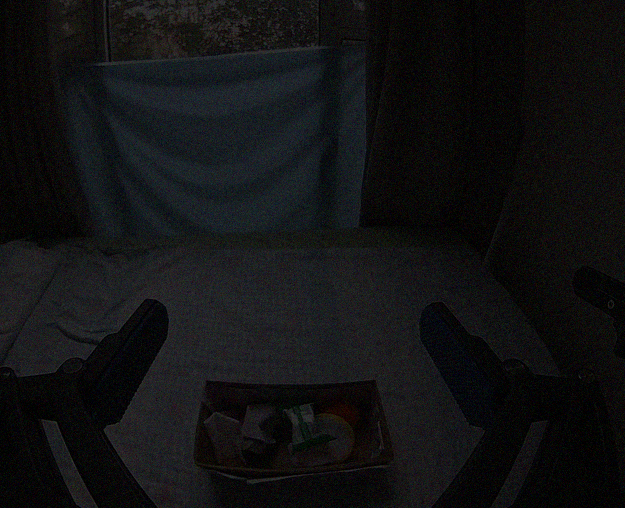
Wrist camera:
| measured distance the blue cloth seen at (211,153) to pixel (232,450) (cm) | 100.1 |
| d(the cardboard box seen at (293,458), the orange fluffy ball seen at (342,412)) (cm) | 12.6 |
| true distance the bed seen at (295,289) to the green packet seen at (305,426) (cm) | 43.3 |
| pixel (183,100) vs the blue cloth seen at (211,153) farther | blue cloth seen at (211,153) |
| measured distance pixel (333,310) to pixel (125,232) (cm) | 107.9 |
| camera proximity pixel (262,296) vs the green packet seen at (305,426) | green packet seen at (305,426) |
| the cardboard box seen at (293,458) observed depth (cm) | 44.2 |
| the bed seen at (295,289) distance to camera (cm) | 83.8 |
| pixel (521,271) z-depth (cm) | 91.6 |
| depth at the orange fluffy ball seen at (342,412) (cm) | 50.4 |
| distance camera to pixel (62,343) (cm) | 59.6 |
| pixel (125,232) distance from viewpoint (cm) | 123.9 |
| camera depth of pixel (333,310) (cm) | 78.4 |
